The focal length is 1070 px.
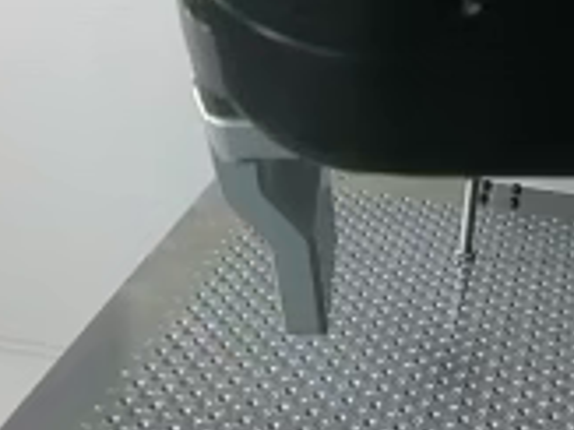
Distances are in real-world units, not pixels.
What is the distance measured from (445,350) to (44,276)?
1.294m

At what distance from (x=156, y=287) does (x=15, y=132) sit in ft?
3.459

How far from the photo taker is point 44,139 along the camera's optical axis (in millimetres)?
1820

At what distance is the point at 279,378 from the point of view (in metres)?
0.746

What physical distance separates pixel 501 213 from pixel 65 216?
3.490 feet

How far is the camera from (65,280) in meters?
1.946

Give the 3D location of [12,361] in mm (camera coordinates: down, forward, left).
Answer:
(270, 2046, 497)

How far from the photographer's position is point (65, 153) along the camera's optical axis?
1.818 meters

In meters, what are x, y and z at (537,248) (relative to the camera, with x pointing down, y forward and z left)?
(0.029, 0.919, -0.218)

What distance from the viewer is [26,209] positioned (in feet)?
6.234

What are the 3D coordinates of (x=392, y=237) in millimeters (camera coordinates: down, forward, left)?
(20, 932, -92)

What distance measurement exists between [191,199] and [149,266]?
2.971ft

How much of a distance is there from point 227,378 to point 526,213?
0.374 metres

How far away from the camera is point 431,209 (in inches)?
38.77

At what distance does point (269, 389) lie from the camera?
0.735 metres

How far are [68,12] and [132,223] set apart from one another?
1.177ft

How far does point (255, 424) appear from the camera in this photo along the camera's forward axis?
701 millimetres

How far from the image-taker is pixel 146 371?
754 mm
